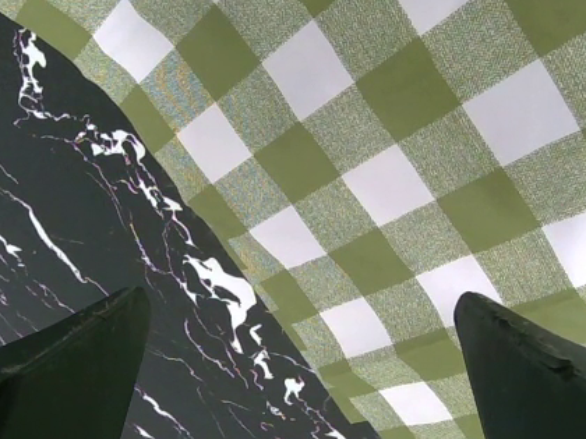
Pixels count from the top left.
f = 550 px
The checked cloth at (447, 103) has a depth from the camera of 16.7 cm.
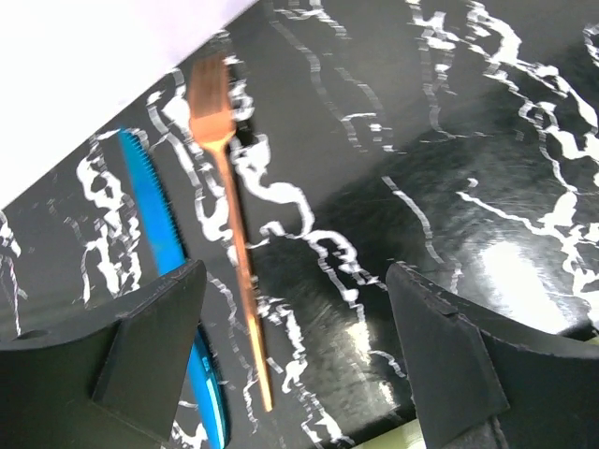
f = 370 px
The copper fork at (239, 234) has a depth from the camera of 21.9 cm.
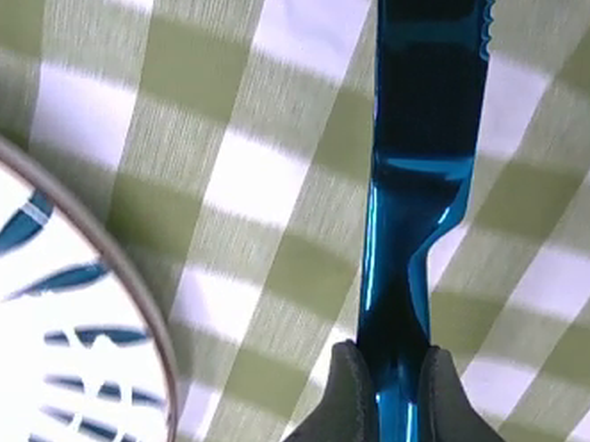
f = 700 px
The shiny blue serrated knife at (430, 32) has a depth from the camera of 12.0 cm.
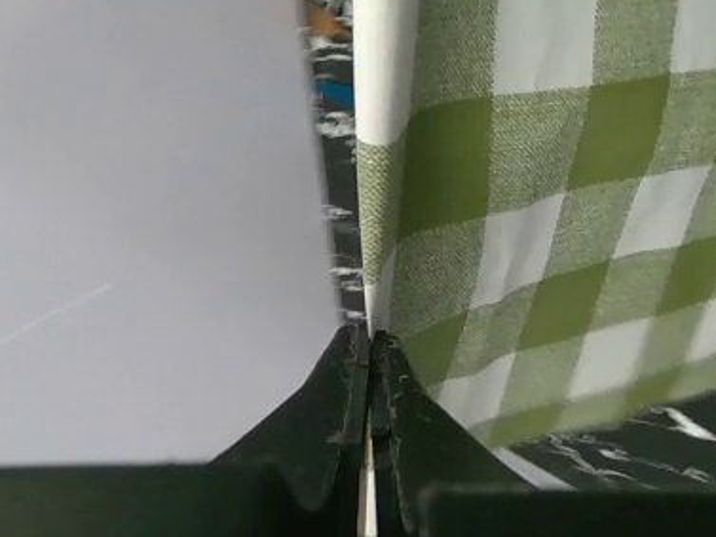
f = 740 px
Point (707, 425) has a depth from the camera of 48.6 cm.
